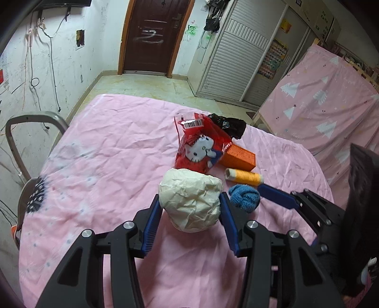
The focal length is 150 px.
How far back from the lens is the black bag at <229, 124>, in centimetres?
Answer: 19.3 cm
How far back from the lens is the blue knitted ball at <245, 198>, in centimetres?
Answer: 14.4 cm
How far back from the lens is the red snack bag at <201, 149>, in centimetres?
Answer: 14.9 cm
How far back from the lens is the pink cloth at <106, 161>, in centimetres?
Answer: 14.5 cm
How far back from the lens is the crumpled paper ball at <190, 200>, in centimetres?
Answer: 10.1 cm
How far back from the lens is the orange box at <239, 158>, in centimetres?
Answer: 18.0 cm
